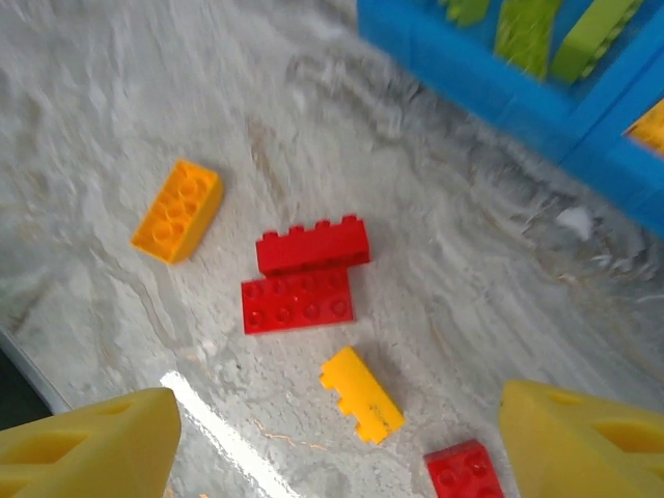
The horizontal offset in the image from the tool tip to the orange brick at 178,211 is 0.10 meters left.
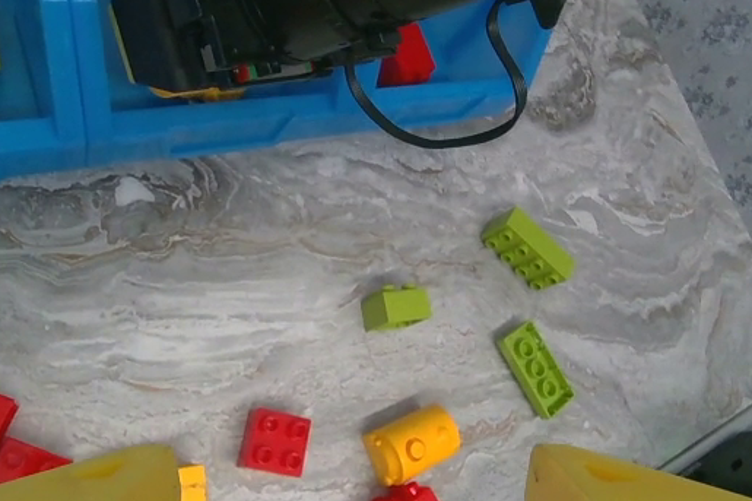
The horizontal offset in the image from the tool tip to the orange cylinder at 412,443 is 0.04 meters right.
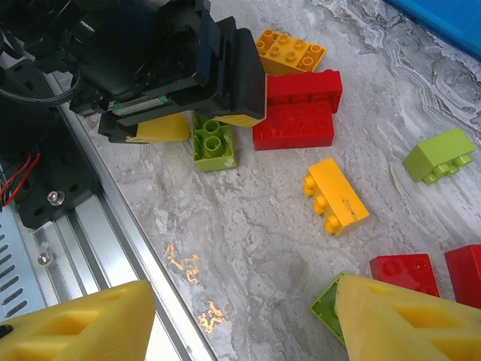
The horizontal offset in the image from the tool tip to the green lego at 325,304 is 0.05 meters right.
